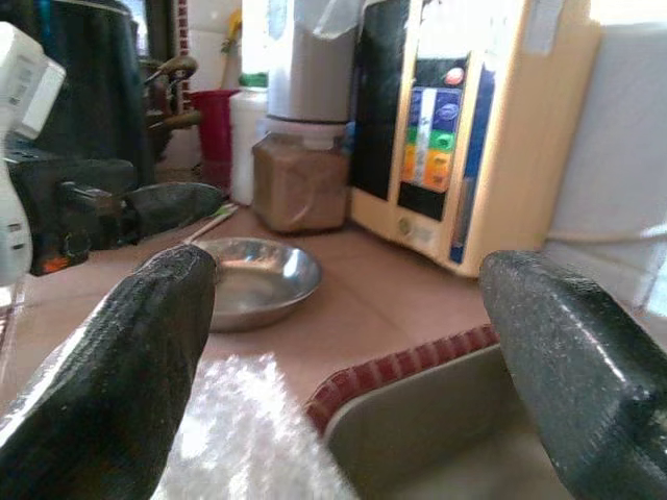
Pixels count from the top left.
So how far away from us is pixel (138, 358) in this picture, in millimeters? 61 millimeters
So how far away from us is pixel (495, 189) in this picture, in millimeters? 404 millimeters
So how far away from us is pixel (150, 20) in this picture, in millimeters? 838 millimeters
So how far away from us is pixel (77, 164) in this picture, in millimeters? 211 millimeters
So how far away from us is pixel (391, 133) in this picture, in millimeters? 497 millimeters
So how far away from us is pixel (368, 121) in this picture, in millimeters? 537 millimeters
